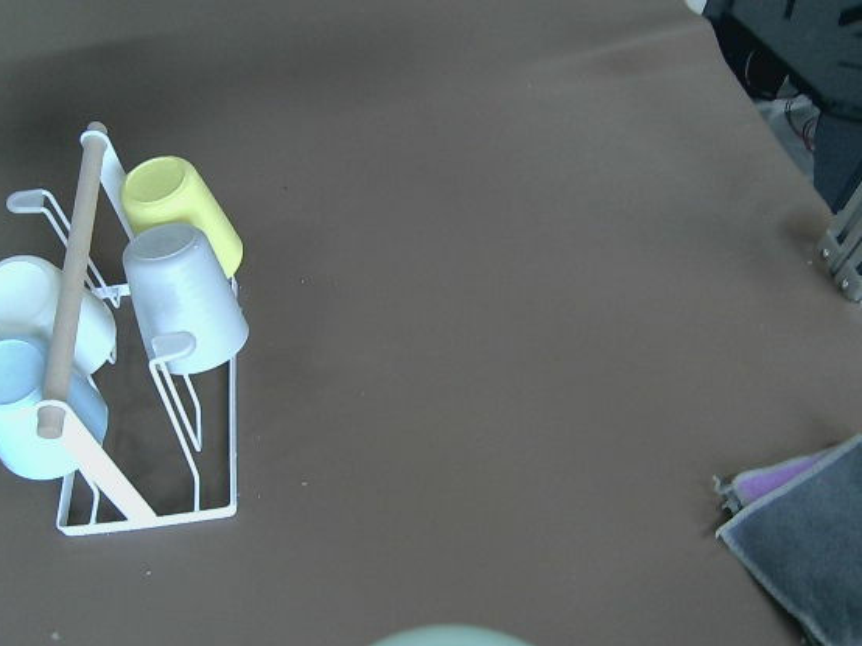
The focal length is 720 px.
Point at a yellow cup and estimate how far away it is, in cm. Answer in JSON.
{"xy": [165, 190], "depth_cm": 49.7}
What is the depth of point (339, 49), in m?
0.839
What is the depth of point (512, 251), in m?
0.655
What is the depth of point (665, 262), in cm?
63.1
